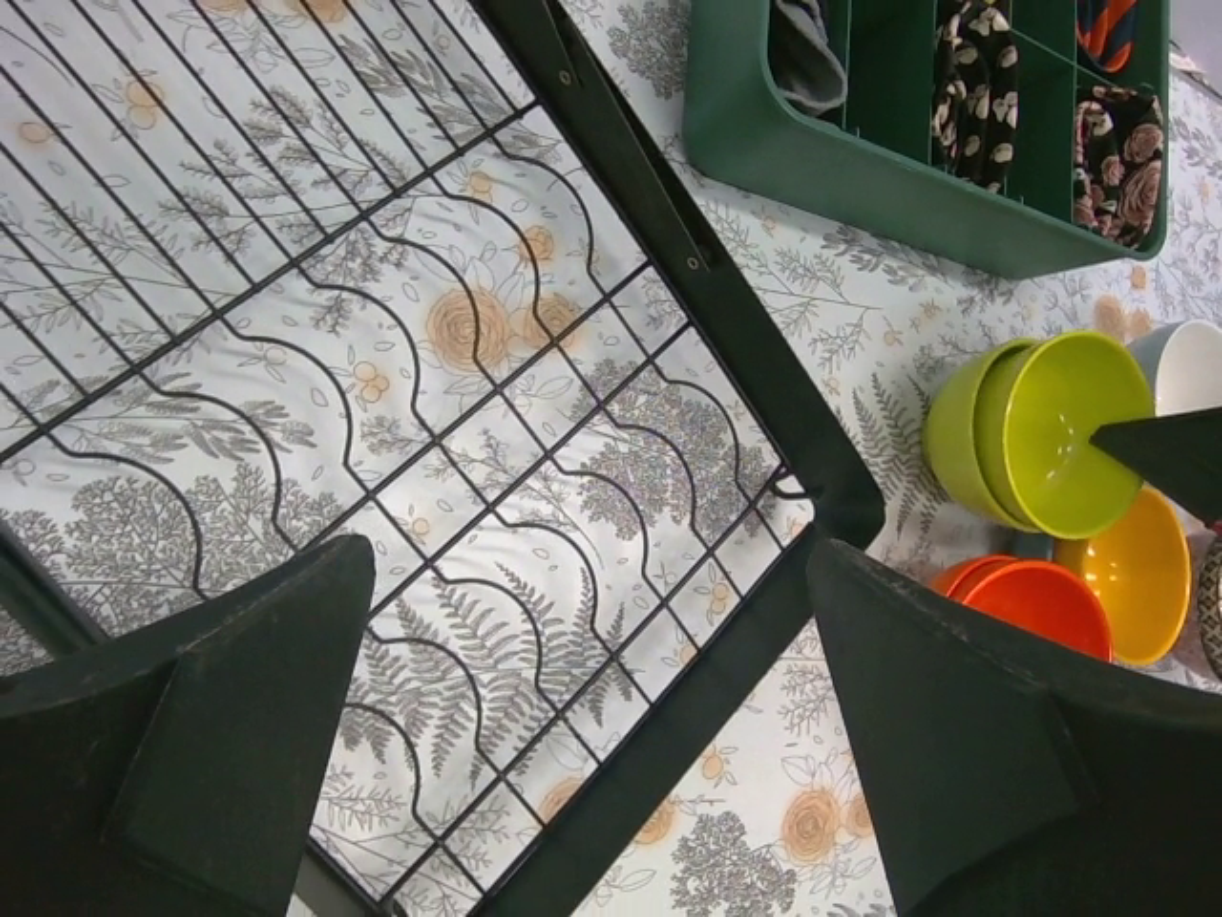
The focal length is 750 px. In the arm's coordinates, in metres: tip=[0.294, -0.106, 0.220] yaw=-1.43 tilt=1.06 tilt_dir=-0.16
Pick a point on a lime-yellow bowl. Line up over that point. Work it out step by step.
Lime-yellow bowl: pixel (1045, 400)
Where the gripper would land: (384, 549)
Offset right in the image ~ 0.383 m
Offset up in the image ~ 0.090 m
Image right, in the arm's axes = (cos(yaw), sin(yaw)) = (cos(-1.43), sin(-1.43)) = (0.140, -0.990)
Image up, in the arm's axes = (-sin(yaw), cos(yaw)) = (0.990, 0.140)
Move = offset right * image right + offset up * image up = 0.383 * (0.140, -0.990) + 0.090 * (0.990, 0.140) = (0.143, -0.367) m
New position = tip + move = (0.294, -0.106) + (0.143, -0.367) = (0.437, -0.473) m
Length of the move = sqrt(0.143**2 + (-0.367)**2) = 0.394 m
Lined up before the move (within 0.02 m)? 0.394 >= 0.02, so no
